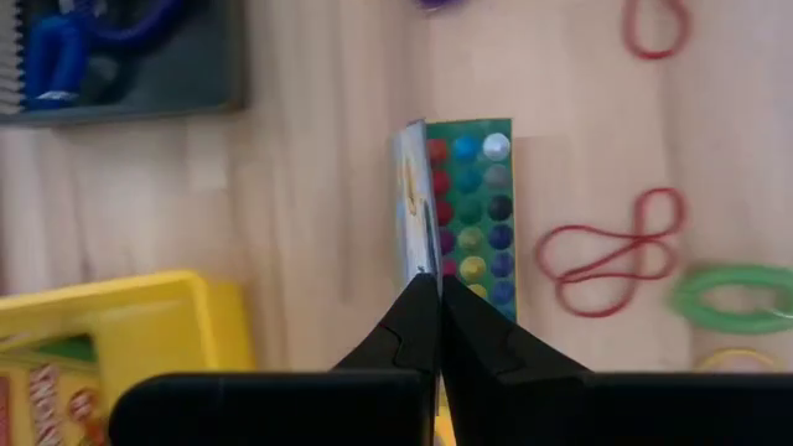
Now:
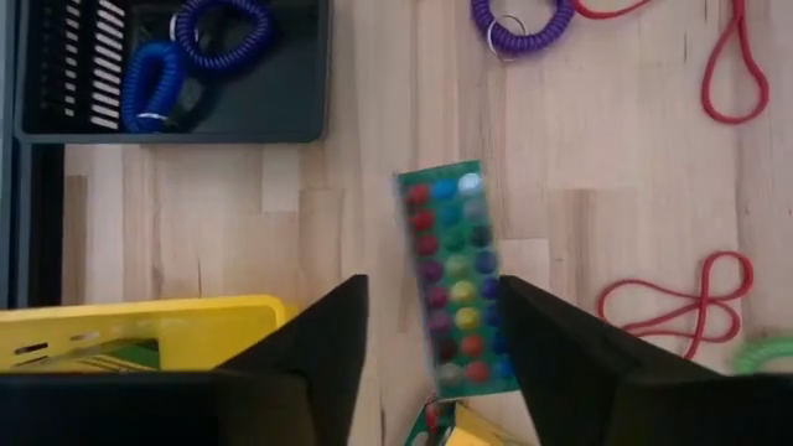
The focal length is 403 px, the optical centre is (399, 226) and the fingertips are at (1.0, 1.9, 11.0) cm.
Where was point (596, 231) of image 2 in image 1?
[531, 179]
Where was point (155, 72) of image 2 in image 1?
[54, 49]
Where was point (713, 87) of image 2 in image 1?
[638, 22]
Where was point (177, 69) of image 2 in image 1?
[78, 44]
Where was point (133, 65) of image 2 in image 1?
[29, 42]
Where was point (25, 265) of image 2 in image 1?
out of view
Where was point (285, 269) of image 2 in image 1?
[220, 251]
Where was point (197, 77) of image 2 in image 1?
[107, 53]
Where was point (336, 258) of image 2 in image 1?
[271, 235]
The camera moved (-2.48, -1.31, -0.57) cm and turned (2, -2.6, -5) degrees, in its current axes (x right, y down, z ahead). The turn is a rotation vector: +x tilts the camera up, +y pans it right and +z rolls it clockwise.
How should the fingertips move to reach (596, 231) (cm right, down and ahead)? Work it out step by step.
Match in image 1: (531, 179)
Lens distortion: small
Corrected for the turn = (531, 179) rotated by (-2, 2.6, 5) degrees = (554, 205)
Disparity in x = 554 - 596 = -42 px
Pixels from centre = 554 - 399 = 155 px
Depth = (focal length * move right - pixels from centre * move ahead) / disparity = (403 * (-2.48) - 155 * (-0.57)) / (-42) = (-999.44 - (-88.35)) / (-42) = -911.09 / (-42) = 21.7 cm
Right of the camera = (x - centre x) * depth / focal length = (596 - 399) * 21.7 / 403 = 10.6 cm
Down from the camera = (y - centre y) * depth / focal length = (231 - 226) * 21.7 / 403 = 0.3 cm
From the fingertips = (right, down, depth) - fingertips = (10.6, 0.3, 21.7) - (1.0, 1.9, 11.0) = (9.6, -1.6, 10.7) cm
If I closed now, would that point be between the fingertips? no
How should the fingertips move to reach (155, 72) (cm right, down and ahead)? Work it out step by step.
Match in image 1: (54, 49)
Lens distortion: small
Corrected for the turn = (54, 49) rotated by (-2, 2.6, 5) degrees = (104, 44)
Disparity in x = 104 - 155 = -51 px
Pixels from centre = 104 - 399 = -295 px
Depth = (focal length * move right - pixels from centre * move ahead) / disparity = (403 * (-2.48) - (-295) * (-0.57)) / (-51) = (-999.44 - 168.15) / (-51) = -1167.59 / (-51) = 22.9 cm
Right of the camera ≈ -14.1 cm
Down from the camera ≈ -8.9 cm
From the fingertips = (right, down, depth) - fingertips = (-14.1, -8.9, 22.9) - (1.0, 1.9, 11.0) = (-15.1, -10.8, 11.9) cm
If I closed now, would that point be between the fingertips? no
